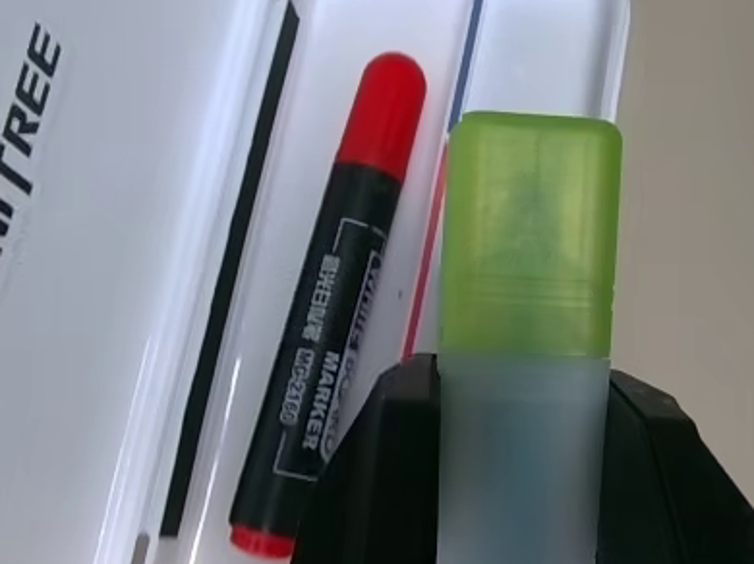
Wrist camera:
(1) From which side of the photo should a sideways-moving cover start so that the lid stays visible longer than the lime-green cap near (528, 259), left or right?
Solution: right
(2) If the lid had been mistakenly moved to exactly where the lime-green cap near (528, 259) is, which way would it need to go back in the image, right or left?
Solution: left
